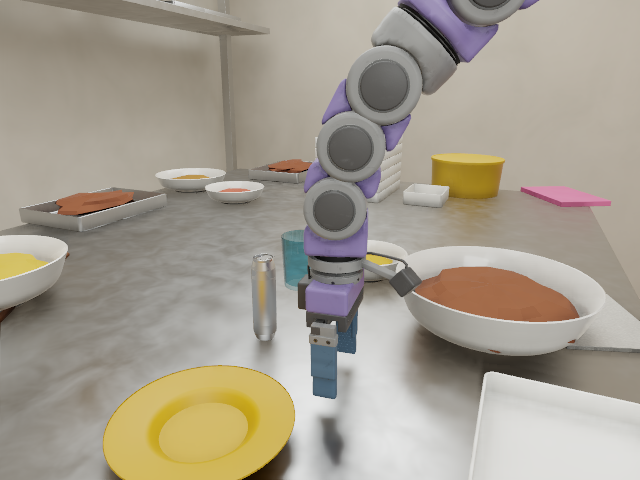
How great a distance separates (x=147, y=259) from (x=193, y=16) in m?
1.369

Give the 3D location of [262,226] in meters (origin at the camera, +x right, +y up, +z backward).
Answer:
(-0.161, 0.038, -1.296)

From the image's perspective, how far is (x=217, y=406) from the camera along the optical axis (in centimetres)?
54.7

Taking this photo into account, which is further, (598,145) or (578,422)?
(598,145)

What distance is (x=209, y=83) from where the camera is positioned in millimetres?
2796

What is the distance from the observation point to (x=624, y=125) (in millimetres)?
2148

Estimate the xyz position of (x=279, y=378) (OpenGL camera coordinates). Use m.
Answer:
(-0.053, -0.183, -0.610)

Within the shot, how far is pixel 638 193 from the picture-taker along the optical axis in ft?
7.219

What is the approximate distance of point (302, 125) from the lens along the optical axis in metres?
2.783

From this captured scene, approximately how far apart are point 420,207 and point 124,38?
164.2 centimetres

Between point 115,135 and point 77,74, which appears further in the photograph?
point 115,135

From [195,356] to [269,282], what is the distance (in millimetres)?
148

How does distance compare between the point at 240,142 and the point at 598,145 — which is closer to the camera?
the point at 598,145

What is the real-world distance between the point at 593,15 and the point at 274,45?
5.347ft

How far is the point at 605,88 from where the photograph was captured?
2137 mm

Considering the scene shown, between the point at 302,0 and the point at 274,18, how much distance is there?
0.197 metres

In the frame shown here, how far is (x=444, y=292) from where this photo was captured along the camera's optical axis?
2.317ft

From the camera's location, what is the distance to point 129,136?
228.0 centimetres

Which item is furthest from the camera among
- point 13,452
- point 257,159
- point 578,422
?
point 257,159

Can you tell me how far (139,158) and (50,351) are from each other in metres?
1.862

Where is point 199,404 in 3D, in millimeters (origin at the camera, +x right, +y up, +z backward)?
(-143, -196, -550)

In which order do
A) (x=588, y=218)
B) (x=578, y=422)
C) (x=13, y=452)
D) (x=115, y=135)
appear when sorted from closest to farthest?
(x=578, y=422)
(x=13, y=452)
(x=588, y=218)
(x=115, y=135)

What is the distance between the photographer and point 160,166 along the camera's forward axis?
250.4cm
